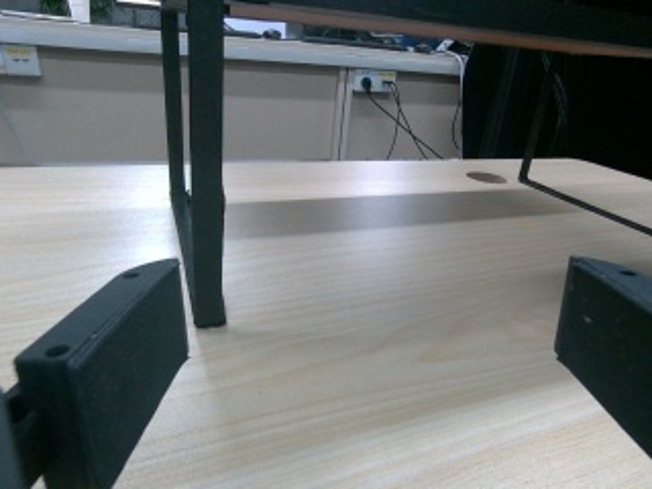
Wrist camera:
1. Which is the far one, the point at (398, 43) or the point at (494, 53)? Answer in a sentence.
It's the point at (398, 43).
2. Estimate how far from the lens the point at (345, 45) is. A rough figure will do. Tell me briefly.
Roughly 5ft.
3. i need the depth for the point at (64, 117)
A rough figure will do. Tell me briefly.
4ft or so.
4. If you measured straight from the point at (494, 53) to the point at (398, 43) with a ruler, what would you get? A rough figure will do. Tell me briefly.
Best guess: 2ft.
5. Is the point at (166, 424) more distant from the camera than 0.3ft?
yes
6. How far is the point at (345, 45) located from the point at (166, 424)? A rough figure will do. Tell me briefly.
Somewhere around 6ft.
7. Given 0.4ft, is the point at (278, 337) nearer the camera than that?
no
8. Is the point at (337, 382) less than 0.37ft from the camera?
no
